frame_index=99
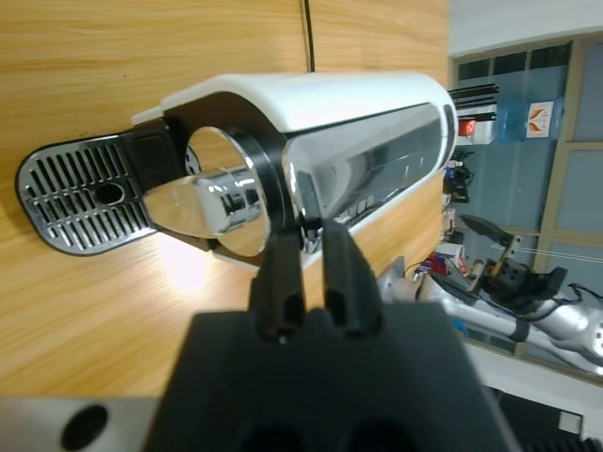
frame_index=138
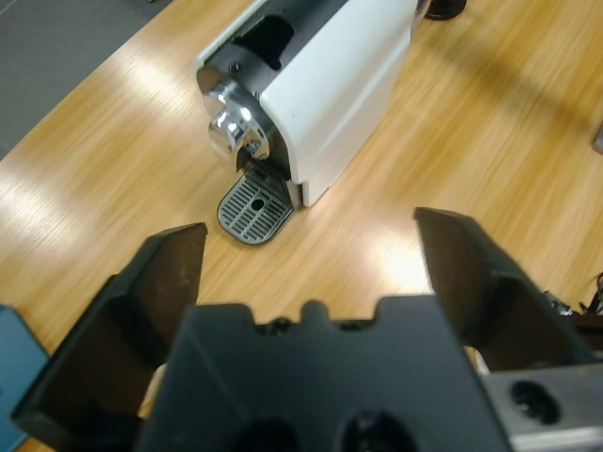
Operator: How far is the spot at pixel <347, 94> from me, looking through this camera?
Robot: 9.5 inches
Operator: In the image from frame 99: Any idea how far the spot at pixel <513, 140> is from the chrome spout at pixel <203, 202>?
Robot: 123.7 inches
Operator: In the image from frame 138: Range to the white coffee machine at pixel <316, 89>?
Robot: 8.3 inches
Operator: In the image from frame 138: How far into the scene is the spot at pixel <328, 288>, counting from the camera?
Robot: 14.6 inches
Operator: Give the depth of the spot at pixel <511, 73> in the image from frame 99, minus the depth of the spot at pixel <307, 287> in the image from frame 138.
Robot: 76.1 inches
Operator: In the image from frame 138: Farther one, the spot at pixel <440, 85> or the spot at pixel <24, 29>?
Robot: the spot at pixel <24, 29>
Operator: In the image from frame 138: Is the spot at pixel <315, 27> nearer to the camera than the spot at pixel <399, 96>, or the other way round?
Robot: the spot at pixel <315, 27>
